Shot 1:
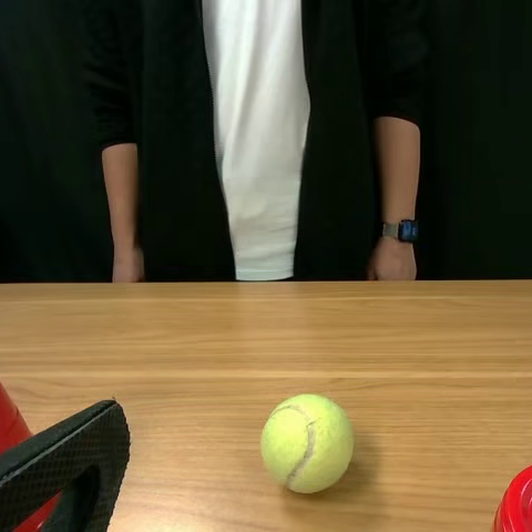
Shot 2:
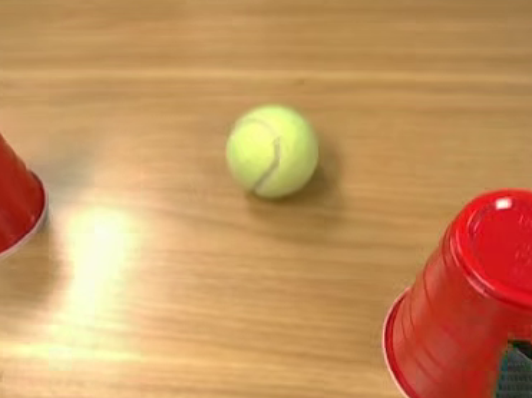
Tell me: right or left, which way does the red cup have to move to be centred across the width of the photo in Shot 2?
Left.
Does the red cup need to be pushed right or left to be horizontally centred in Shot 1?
Right.
